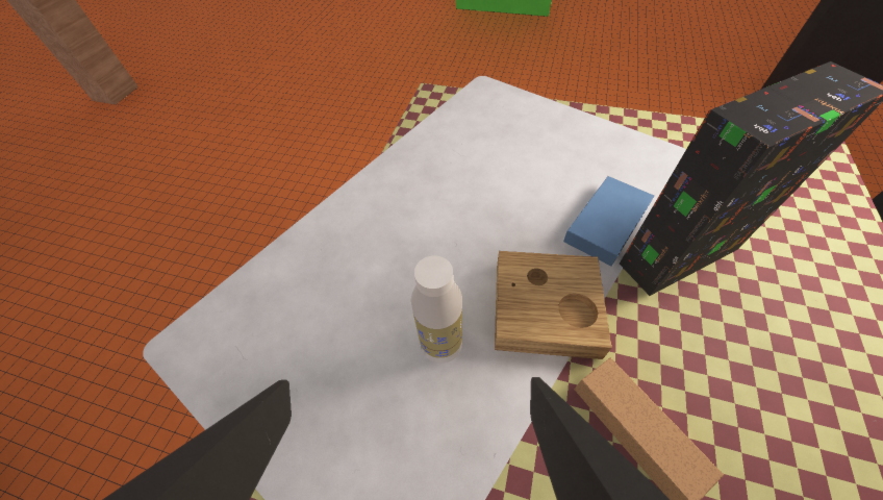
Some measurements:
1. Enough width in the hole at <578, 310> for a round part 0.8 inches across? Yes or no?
Yes
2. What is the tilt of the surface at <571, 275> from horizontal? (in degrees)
Approx. 0°
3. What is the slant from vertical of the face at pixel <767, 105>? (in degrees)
Approx. 90°
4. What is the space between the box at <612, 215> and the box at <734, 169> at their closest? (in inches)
Approx. 0.2 inches
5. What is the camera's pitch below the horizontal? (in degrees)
Approx. 54°
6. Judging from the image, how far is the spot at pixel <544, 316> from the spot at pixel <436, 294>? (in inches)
Approx. 5.7 inches
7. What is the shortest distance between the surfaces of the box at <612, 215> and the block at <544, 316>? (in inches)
Approx. 0.8 inches
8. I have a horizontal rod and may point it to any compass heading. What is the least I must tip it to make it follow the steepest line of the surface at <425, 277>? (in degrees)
Approx. 0°
